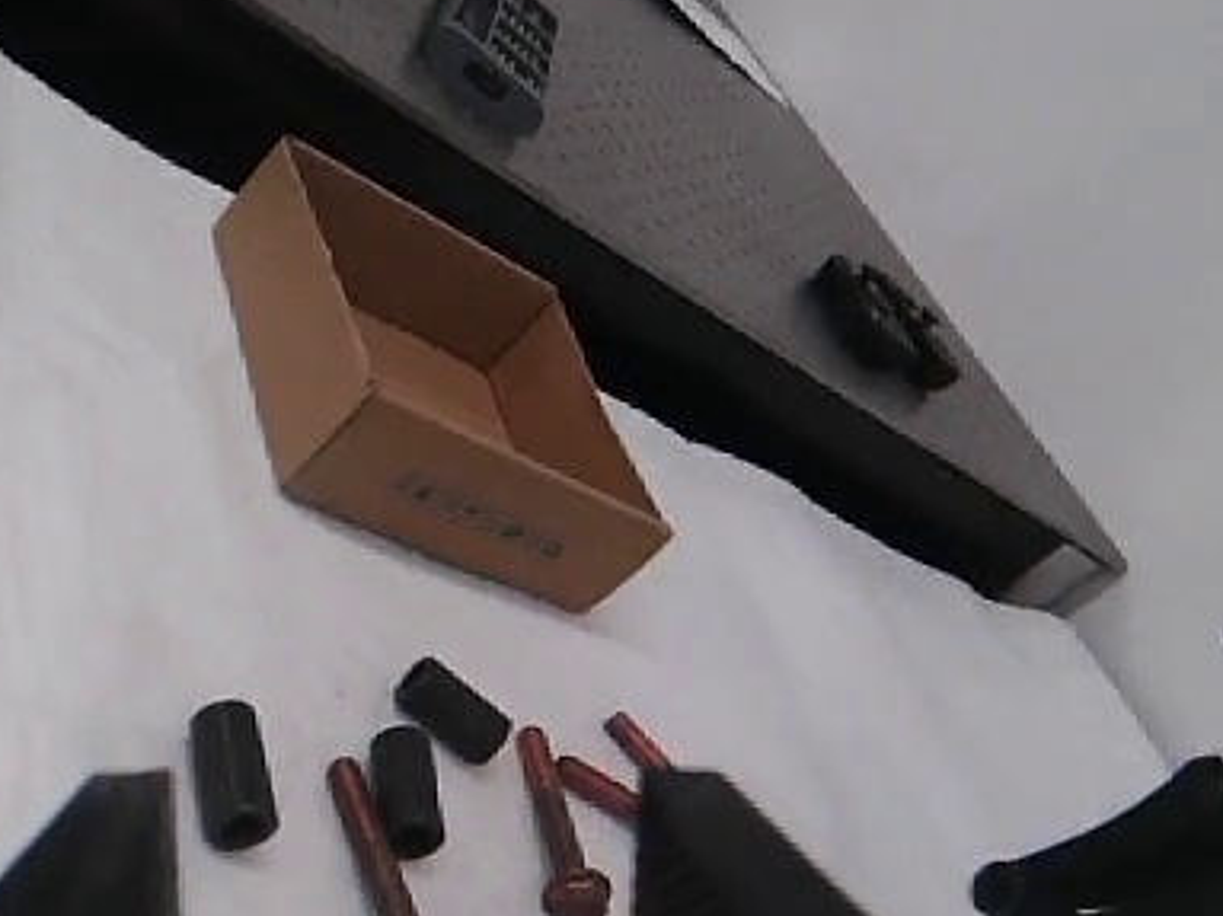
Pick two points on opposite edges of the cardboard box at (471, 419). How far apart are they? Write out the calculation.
Physical size ≈ 18.1 cm
Edge pixels: (229, 280), (669, 532)
Apparent size = √((669 − 229)² + (532 − 280)²) = 507 px
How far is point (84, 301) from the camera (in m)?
0.502
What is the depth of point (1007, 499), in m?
0.921
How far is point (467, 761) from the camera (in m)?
0.469
